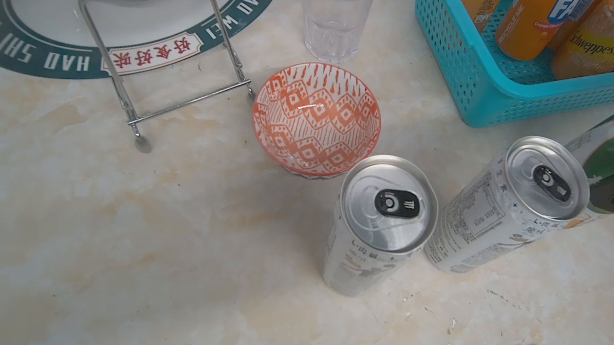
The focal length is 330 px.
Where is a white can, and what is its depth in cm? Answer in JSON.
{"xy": [525, 196], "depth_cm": 18.9}
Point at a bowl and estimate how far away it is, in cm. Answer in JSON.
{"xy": [317, 111], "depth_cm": 34.0}
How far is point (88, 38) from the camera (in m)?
0.25
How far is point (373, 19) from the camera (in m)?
0.44
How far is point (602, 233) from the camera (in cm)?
35.2
